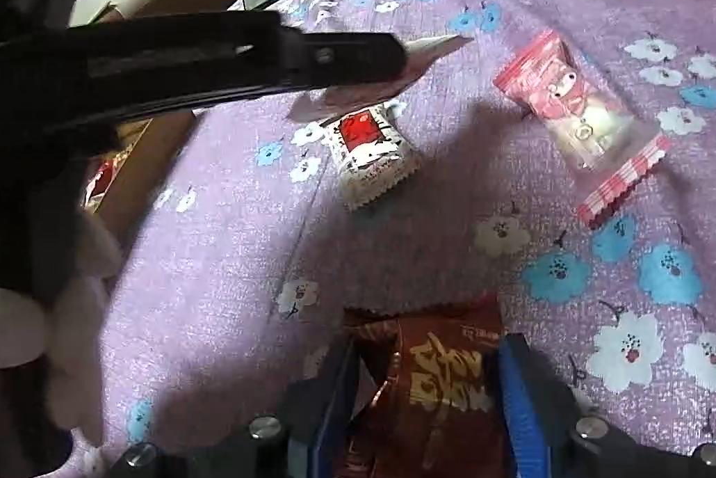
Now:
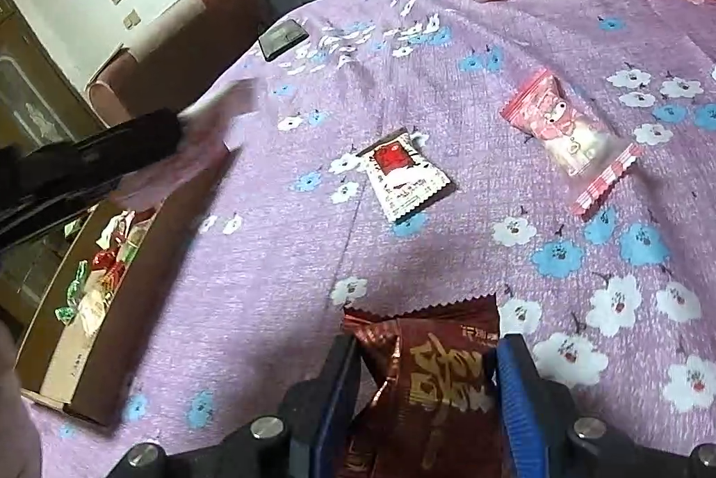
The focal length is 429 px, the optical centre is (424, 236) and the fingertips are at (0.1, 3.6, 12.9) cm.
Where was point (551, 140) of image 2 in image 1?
[555, 120]
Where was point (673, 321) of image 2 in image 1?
[702, 388]
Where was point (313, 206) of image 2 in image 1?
[269, 185]
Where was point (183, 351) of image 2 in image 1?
[126, 347]
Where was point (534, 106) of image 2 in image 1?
[535, 75]
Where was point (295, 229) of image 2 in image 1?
[247, 211]
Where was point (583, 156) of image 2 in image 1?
[596, 144]
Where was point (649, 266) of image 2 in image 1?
[677, 307]
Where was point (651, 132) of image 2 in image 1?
[679, 118]
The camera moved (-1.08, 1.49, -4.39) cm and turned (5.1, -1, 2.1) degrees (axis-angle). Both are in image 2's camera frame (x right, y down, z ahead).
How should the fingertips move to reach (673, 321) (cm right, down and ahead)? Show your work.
In image 1: (702, 388)
Lens distortion: too large to triangulate
Depth ≈ 13.4 cm
Right of the camera ≈ 9.0 cm
Down from the camera ≈ 3.1 cm
Offset = (right, down, depth) - fingertips = (9.0, 3.1, 13.4) - (0.1, 3.6, 12.9) = (8.9, -0.5, 0.5) cm
Between the fingers? no
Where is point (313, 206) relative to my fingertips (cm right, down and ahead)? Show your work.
In image 1: (269, 185)
Lens distortion: too large to triangulate
Depth ≈ 28.1 cm
Right of the camera ≈ -7.5 cm
Down from the camera ≈ -2.0 cm
Offset = (right, down, depth) - fingertips = (-7.5, -2.0, 28.1) - (0.1, 3.6, 12.9) = (-7.6, -5.6, 15.2) cm
Between the fingers? no
